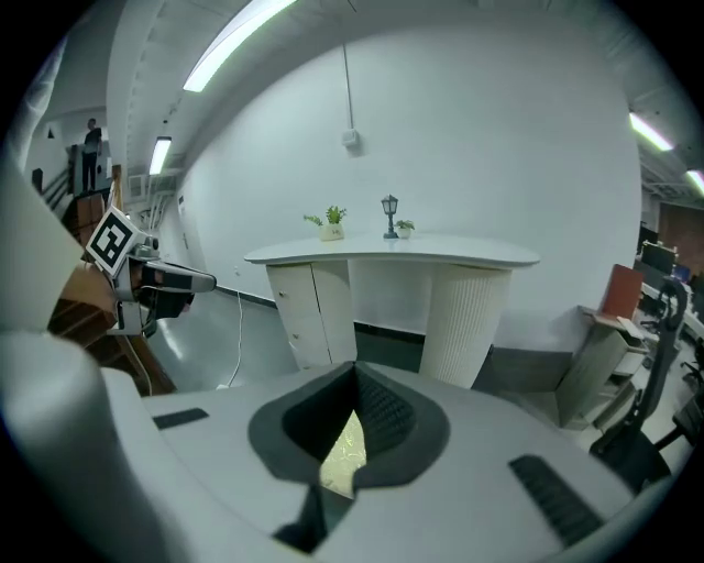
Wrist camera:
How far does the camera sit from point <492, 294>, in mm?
I'd estimate 444 mm.
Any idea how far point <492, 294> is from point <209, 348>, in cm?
Approximately 214.3 cm.
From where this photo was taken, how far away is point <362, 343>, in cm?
It's about 125.2 cm away.
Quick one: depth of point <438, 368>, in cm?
64.4 cm.
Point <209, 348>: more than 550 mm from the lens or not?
yes
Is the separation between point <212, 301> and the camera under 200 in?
yes
